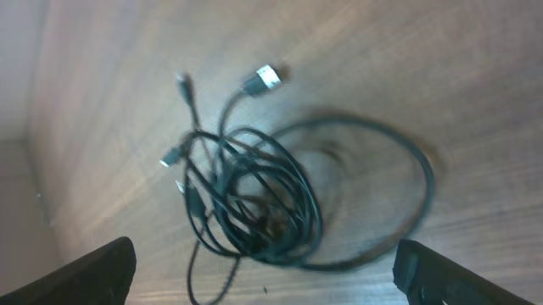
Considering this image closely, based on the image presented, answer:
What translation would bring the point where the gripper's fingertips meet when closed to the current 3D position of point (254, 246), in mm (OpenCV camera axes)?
(-11, 41, 123)

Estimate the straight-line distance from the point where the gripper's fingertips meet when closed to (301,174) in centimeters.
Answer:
9.7

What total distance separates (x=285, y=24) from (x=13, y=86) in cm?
74.1

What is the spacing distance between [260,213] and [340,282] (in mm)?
80

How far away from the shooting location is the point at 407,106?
0.485 ft

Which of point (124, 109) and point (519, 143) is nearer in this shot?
point (519, 143)

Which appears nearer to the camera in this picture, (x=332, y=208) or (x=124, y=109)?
(x=332, y=208)

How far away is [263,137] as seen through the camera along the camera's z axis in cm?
20.3

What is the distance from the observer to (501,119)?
124mm

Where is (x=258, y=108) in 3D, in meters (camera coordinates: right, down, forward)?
(-0.008, -0.034, 0.214)

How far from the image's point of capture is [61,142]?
56.7 cm

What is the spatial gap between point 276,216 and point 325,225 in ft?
0.142

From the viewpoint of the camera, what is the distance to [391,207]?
16.2cm

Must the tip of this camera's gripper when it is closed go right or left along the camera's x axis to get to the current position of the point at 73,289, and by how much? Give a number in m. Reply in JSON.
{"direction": "left", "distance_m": 0.046}

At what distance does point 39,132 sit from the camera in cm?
67.3

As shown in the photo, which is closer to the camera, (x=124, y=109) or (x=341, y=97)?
(x=341, y=97)

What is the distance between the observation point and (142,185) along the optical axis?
0.362 metres

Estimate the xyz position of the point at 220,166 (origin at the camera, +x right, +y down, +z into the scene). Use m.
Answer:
(-0.042, 0.013, 0.239)

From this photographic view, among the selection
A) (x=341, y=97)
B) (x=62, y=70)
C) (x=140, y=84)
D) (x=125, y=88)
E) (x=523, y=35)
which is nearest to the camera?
(x=523, y=35)

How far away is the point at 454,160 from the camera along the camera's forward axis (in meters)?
0.138

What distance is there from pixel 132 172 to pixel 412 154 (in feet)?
1.140

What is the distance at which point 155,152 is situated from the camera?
1.072 ft

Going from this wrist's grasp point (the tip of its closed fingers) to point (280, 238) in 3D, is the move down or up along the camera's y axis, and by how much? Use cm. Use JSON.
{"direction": "down", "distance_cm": 3.2}

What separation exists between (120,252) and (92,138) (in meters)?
0.443

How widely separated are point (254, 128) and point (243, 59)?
54mm

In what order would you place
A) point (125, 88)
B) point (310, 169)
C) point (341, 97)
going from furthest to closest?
point (125, 88)
point (310, 169)
point (341, 97)

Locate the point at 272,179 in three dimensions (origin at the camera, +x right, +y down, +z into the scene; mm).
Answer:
(3, 21, 211)
